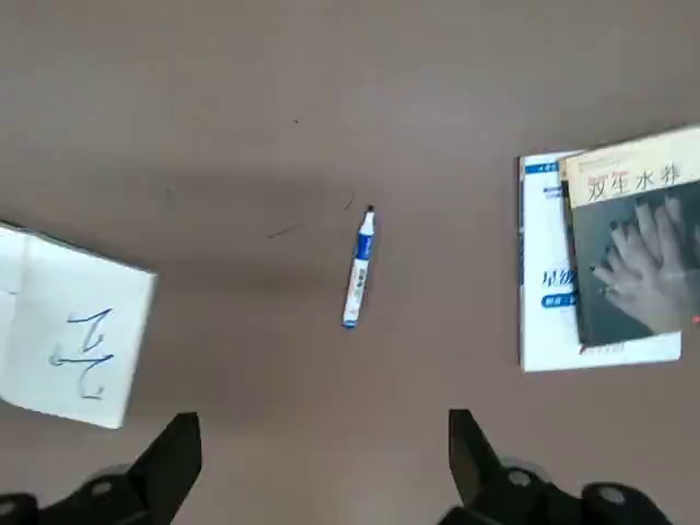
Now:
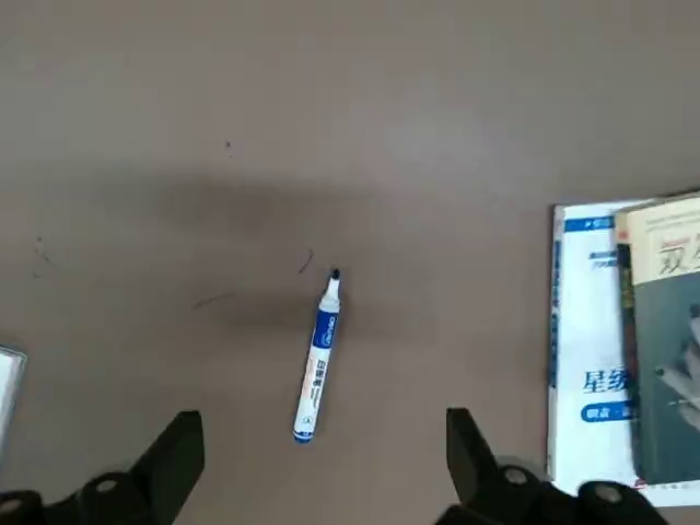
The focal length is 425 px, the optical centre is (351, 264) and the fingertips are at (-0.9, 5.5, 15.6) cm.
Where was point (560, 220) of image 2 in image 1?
[522, 166]
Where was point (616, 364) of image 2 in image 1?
[564, 265]
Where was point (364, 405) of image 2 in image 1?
[392, 300]
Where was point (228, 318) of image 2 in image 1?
[296, 242]
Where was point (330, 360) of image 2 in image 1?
[368, 269]
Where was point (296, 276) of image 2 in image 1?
[343, 211]
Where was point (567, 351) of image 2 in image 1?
[529, 258]
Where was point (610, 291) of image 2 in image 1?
[558, 213]
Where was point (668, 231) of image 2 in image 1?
[593, 170]
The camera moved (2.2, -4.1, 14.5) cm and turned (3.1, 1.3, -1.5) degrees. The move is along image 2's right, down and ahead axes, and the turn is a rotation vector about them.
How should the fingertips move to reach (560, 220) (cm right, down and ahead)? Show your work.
Same point in image 1: (522, 166)
Lens distortion: small
Corrected for the turn = (522, 166) rotated by (-3.1, -1.3, 1.5) degrees = (511, 195)
Shift in x = 511 - 560 = -49 px
Pixels from centre = 511 - 351 = 160 px
Depth = (focal length * move right - pixels from centre * move ahead) / shift = (425 * 2.2 - 160 * 14.5) / (-49) = (935 - 2320) / (-49) = -1385 / (-49) = 28.3 cm
Right of the camera ~ 14.0 cm
Down from the camera ~ -3.0 cm
Offset = (right, down, depth) - fingertips = (14.0, -3.0, 28.3) - (-0.9, 5.5, 15.6) = (14.9, -8.5, 12.7) cm
Between the fingers? no
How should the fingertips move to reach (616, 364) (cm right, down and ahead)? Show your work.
Same point in image 1: (564, 265)
Lens distortion: small
Corrected for the turn = (564, 265) rotated by (-3.1, -1.3, 1.5) degrees = (552, 293)
Shift in y = 293 - 364 = -71 px
Pixels from centre = 293 - 264 = 29 px
Depth = (focal length * move down - pixels from centre * move ahead) / shift = (425 * (-4.1) - 29 * 14.5) / (-71) = (-1742.5 - 420.5) / (-71) = -2163 / (-71) = 30.5 cm
Right of the camera ~ 19.3 cm
Down from the camera ~ 7.3 cm
Offset = (right, down, depth) - fingertips = (19.3, 7.3, 30.5) - (-0.9, 5.5, 15.6) = (20.2, 1.8, 14.9) cm
Between the fingers? no
